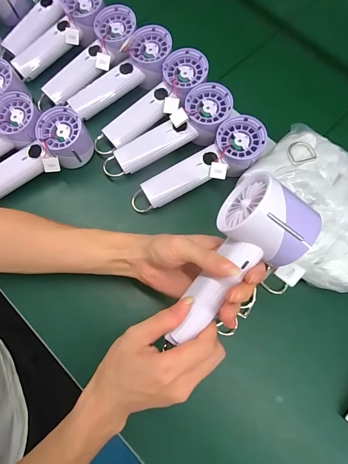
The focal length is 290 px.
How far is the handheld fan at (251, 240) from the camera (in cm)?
25.9
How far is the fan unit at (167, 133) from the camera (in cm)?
41.6
